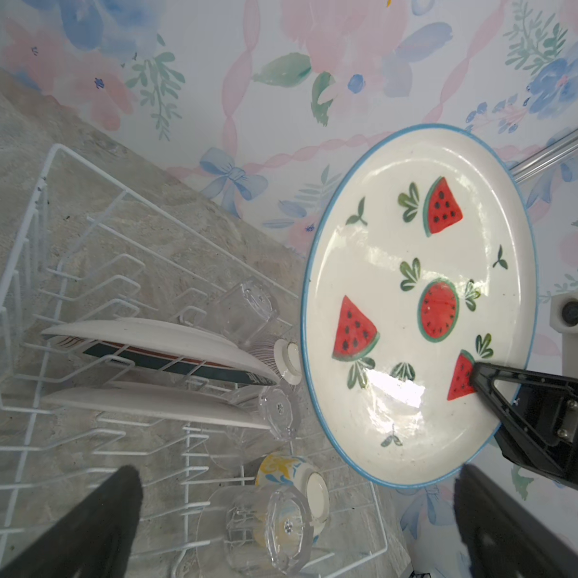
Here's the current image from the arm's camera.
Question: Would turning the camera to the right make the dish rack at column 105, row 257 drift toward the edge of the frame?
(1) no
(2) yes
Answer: 2

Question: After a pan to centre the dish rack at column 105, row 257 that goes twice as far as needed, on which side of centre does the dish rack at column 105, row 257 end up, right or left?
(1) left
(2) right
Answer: 2

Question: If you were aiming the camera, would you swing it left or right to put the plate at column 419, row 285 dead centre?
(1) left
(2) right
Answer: 2

